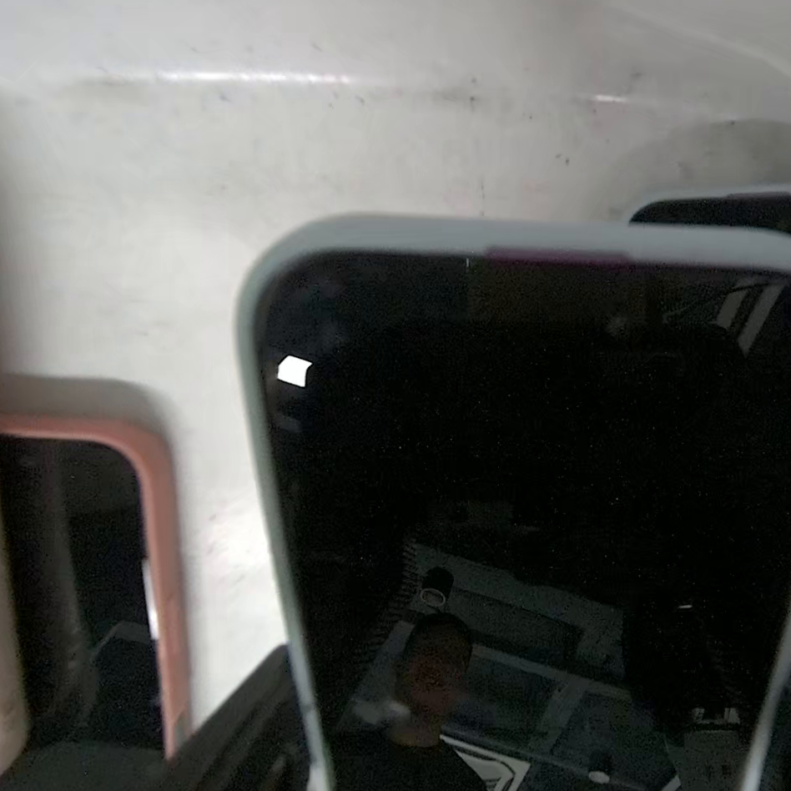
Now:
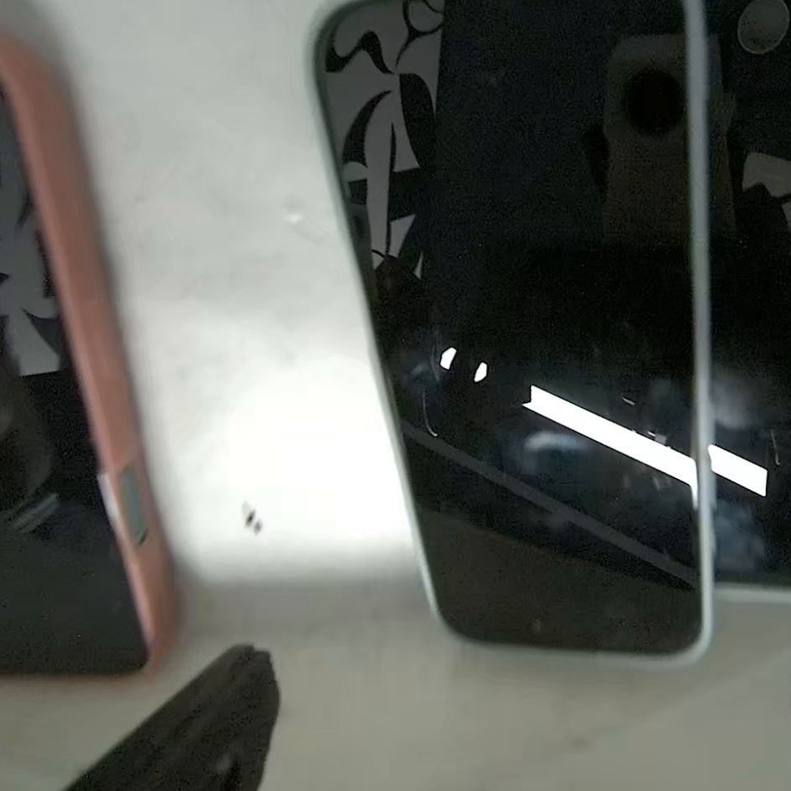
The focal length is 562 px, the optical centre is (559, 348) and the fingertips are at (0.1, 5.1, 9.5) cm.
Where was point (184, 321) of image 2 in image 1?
[235, 599]
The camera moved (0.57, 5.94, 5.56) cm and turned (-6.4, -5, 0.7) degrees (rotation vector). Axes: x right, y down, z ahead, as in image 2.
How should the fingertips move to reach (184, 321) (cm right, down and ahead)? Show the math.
Match in image 1: (235, 599)
Lens distortion: small, but non-square pixels can throw off triangulation
Estimated depth ≈ 13.2 cm
Right of the camera = (x − centre x) × depth / focal length = (184 − 559) × 13.2 / 562 = -8.8 cm
Down from the camera = (y − centre y) × depth / focal length = (321 − 348) × 13.2 / 562 = -0.6 cm
From the fingertips = (right, down, depth) − fingertips = (-8.8, -0.6, 13.2) − (0.1, 5.1, 9.5) = (-8.9, -5.7, 3.7) cm
Between the fingers? no
